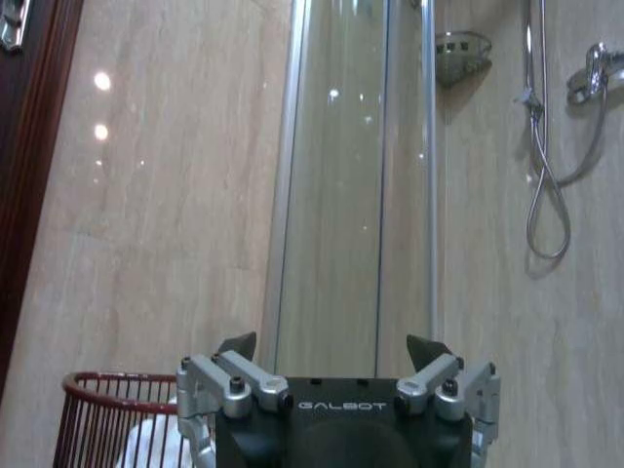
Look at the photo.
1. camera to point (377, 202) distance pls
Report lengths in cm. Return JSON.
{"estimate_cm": 63.1}
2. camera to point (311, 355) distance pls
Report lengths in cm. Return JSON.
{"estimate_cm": 75.8}
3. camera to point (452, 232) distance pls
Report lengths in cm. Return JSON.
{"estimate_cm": 141.7}
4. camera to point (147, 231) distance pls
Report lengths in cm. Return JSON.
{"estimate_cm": 74.1}
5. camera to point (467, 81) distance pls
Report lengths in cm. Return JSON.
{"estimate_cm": 151.0}
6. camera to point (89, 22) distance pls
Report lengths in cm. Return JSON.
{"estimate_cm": 71.9}
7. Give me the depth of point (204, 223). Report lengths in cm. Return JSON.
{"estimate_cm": 82.0}
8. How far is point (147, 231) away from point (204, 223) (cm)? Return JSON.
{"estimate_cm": 13.3}
